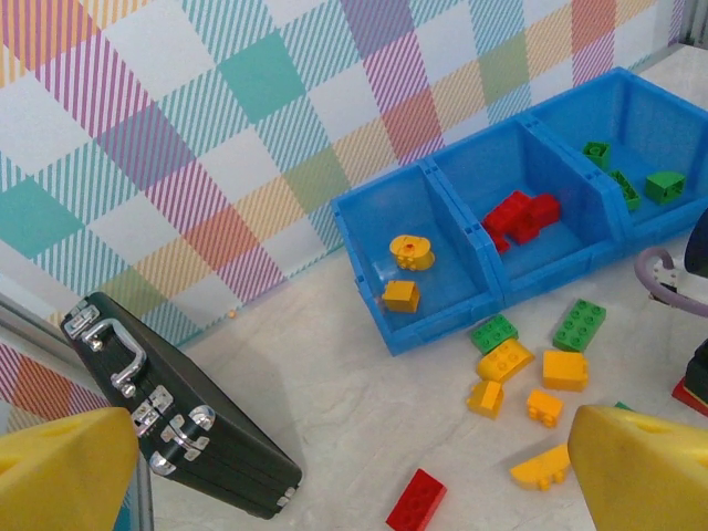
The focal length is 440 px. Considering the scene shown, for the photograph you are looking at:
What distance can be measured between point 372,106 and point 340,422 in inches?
17.61

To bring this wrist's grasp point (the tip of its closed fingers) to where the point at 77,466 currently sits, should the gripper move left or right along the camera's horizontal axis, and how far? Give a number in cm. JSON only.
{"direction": "left", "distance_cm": 4.8}

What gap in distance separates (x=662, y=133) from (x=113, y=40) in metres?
0.68

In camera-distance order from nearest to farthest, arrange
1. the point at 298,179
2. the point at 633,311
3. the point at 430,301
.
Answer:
the point at 633,311 → the point at 430,301 → the point at 298,179

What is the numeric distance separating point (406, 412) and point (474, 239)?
8.76 inches

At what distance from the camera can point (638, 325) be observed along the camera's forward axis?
1.609 feet

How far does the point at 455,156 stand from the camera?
63.8 centimetres

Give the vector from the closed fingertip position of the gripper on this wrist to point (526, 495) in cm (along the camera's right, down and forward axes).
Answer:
(17.6, 19.1, 33.5)

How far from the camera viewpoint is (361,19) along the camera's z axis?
1.857ft

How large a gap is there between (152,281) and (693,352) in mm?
706

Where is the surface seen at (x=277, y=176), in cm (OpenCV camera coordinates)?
(-10.6, -13.6, 65.1)

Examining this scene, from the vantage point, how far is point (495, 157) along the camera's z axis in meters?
0.65

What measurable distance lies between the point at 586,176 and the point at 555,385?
24.5 cm

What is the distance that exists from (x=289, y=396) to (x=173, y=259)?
10.82 inches

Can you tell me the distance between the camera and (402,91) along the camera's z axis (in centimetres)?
64.9

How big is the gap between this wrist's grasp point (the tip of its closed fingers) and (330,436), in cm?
48.3

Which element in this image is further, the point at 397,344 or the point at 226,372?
the point at 226,372

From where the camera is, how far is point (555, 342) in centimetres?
50.0

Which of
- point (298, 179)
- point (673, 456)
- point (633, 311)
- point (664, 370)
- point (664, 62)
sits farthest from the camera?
point (664, 62)

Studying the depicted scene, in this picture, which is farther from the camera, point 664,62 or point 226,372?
point 664,62

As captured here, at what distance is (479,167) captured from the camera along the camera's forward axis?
2.166ft

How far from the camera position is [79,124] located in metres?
0.51

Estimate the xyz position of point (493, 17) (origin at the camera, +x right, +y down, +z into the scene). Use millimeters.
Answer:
(216, -369, 635)

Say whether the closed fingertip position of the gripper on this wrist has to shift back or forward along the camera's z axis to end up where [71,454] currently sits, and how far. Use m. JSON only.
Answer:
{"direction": "back", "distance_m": 0.020}

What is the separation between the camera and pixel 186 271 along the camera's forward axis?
2.249ft

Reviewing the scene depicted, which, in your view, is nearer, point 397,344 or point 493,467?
point 493,467

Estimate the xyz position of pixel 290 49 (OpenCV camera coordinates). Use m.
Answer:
(-0.074, -0.279, 0.554)
